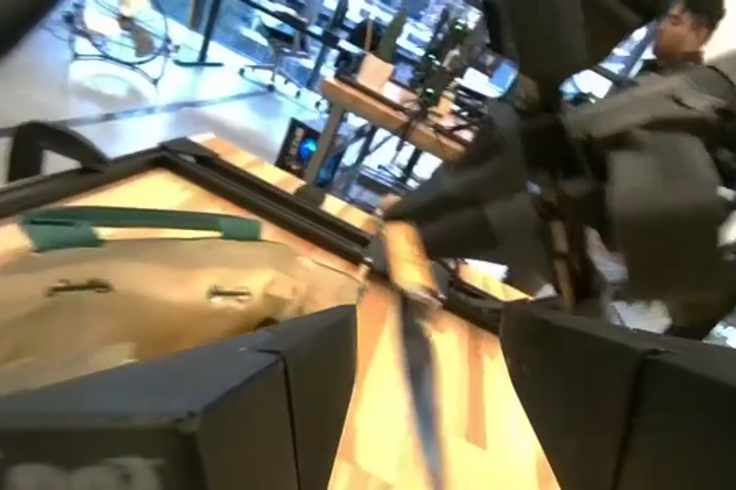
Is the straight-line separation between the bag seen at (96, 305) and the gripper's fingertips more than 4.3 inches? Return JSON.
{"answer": true}
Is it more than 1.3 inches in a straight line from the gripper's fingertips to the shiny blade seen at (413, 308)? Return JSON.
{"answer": true}
